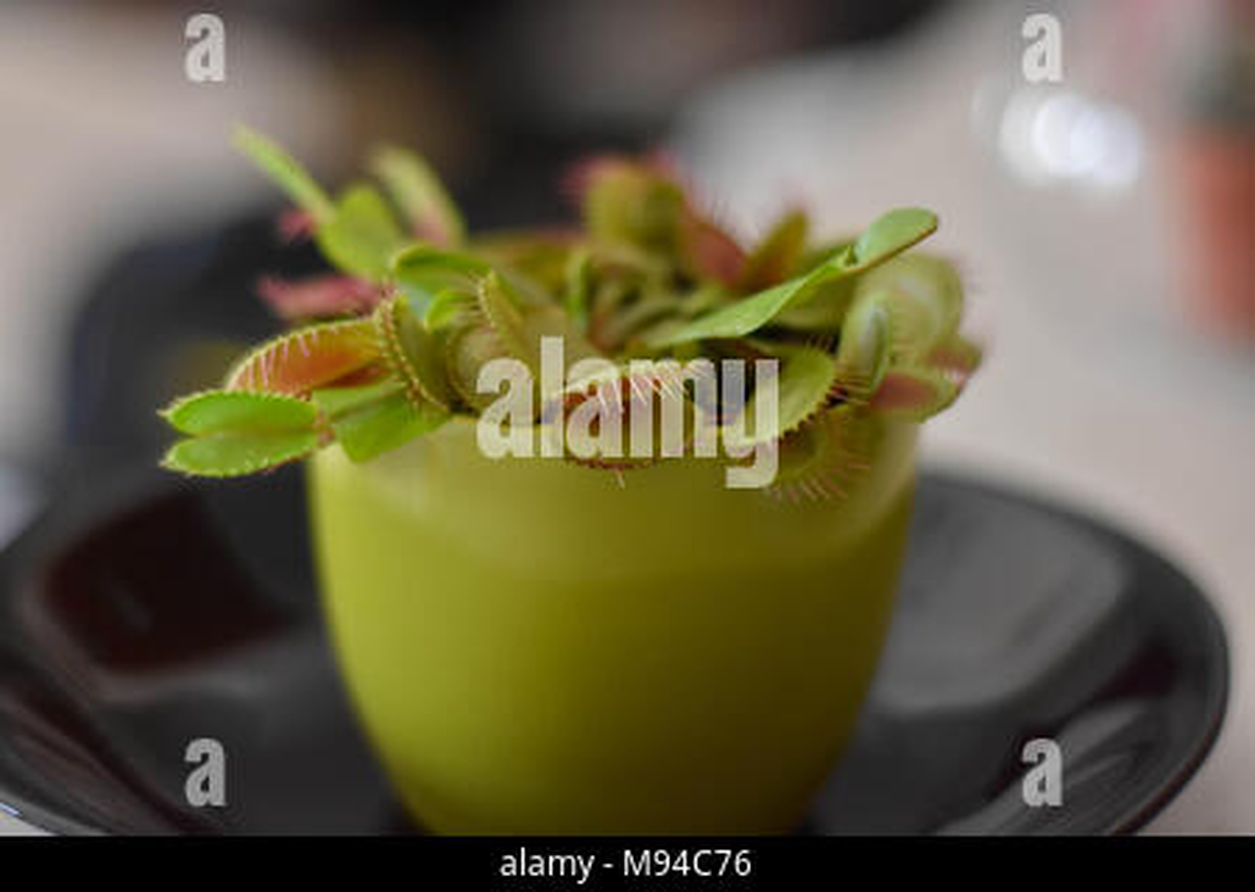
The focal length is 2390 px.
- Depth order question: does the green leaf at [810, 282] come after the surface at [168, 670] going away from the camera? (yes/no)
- No
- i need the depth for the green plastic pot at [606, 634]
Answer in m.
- 0.330 m
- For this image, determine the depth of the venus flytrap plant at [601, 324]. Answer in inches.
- 13.5 in
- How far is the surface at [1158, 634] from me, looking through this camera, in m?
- 0.373 m
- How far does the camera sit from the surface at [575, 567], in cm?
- 32.6 cm
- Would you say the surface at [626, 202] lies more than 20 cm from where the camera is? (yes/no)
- Yes
